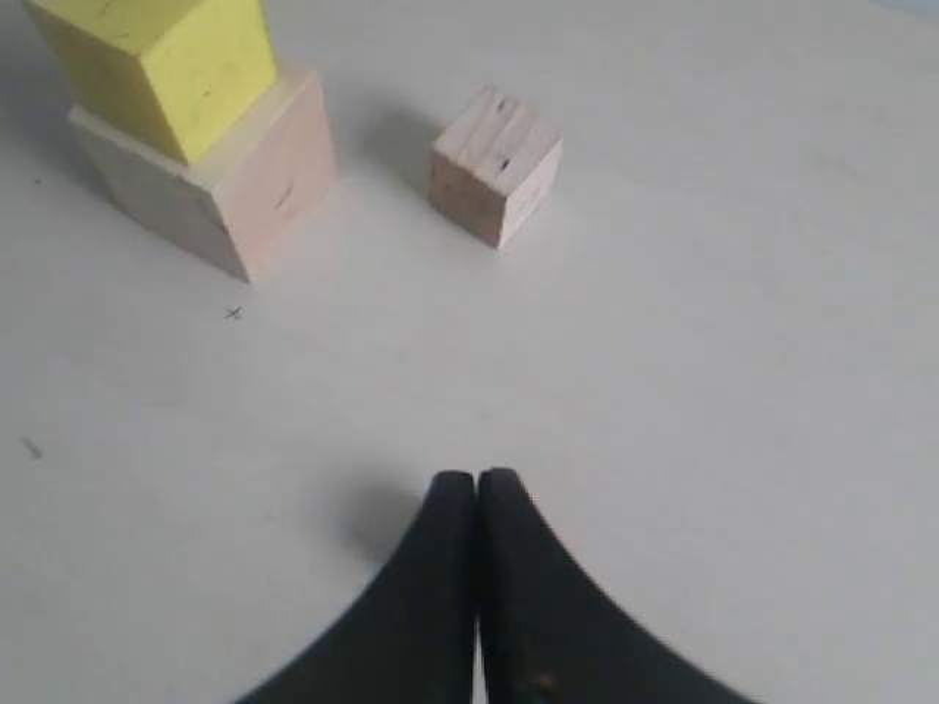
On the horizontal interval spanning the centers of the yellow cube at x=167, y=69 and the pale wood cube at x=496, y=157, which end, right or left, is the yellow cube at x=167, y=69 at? left
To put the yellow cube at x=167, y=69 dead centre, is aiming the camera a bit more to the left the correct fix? yes
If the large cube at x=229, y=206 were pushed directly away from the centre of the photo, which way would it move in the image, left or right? left
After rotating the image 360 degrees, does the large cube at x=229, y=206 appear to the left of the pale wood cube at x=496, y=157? yes
